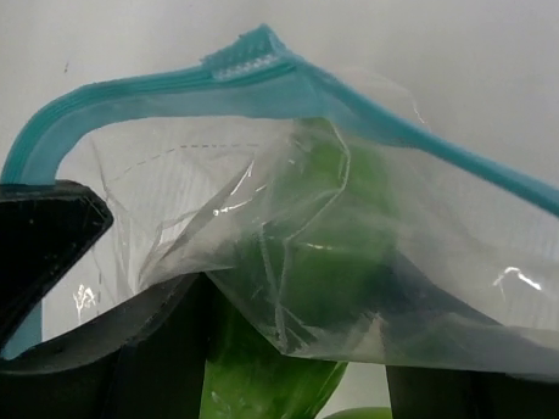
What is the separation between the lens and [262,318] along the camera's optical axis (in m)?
0.124

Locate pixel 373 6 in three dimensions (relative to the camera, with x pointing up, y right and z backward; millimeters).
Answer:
(101, 47, -232)

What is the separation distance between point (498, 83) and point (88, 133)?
0.215m

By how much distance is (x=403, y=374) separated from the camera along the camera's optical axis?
4.49 inches

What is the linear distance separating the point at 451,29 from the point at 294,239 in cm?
15.7

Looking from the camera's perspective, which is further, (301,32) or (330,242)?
(301,32)

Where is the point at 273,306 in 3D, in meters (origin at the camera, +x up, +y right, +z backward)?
(-0.025, -0.001, -0.123)

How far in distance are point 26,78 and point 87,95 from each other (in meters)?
0.049

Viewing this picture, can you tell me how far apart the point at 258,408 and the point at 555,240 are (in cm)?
15.6

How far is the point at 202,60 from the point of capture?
0.254m

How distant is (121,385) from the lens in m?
0.072

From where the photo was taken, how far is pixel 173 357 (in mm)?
100

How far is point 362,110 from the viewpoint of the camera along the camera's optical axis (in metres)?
0.233

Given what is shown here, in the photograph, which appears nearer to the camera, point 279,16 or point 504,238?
point 504,238

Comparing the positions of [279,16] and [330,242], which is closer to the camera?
[330,242]

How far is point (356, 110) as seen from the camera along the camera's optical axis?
23.4cm

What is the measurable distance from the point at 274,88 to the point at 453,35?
9.1cm

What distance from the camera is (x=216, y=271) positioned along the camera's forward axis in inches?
4.97

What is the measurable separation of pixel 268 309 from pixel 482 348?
59 mm

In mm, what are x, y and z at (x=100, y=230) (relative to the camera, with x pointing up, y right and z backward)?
(-6, -47, -129)

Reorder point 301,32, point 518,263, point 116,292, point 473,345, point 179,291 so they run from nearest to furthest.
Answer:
1. point 473,345
2. point 179,291
3. point 518,263
4. point 301,32
5. point 116,292

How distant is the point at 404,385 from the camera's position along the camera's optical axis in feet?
0.369

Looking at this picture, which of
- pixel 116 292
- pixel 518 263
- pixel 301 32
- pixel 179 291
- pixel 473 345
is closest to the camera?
pixel 473 345
